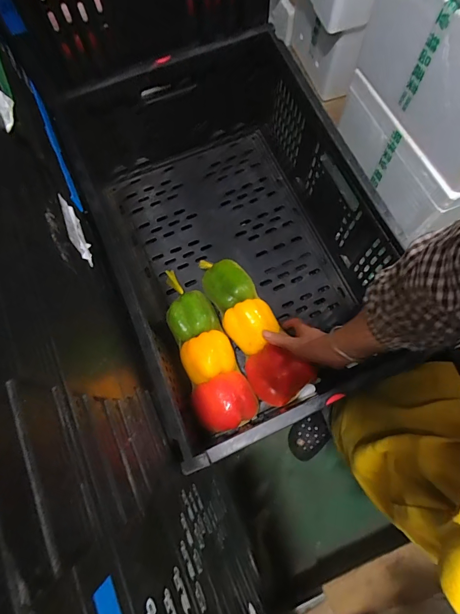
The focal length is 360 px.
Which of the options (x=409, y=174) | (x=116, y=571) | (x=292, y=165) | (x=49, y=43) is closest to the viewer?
(x=116, y=571)

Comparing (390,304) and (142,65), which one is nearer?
(390,304)

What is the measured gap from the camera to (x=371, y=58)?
101.0 centimetres

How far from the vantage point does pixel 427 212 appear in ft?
3.273

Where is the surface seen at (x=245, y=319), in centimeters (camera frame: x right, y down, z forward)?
(2.5, 2.0, 60.3)

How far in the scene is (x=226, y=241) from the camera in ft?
2.407

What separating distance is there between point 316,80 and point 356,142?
547 millimetres

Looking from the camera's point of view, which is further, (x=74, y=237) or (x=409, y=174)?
(x=409, y=174)

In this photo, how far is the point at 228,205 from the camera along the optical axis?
76.7cm

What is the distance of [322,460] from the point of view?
3.803ft

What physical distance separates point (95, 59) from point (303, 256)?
0.487m

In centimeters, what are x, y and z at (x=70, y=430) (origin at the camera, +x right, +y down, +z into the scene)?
(-8.7, 6.8, 19.7)

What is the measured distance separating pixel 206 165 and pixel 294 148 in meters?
0.211

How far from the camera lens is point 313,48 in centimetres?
125.5

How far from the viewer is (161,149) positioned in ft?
2.578

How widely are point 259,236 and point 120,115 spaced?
0.352 meters

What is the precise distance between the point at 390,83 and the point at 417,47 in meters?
0.140

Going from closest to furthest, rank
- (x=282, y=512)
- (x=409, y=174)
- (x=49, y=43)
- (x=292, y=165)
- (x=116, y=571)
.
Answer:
(x=116, y=571), (x=49, y=43), (x=292, y=165), (x=409, y=174), (x=282, y=512)

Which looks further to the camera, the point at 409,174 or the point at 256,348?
the point at 409,174

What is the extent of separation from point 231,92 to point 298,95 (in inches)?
5.64

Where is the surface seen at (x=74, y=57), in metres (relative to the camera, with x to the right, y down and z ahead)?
(-0.241, -0.388, 0.561)

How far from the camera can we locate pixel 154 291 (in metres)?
0.700

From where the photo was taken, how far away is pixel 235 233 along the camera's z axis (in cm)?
74.2
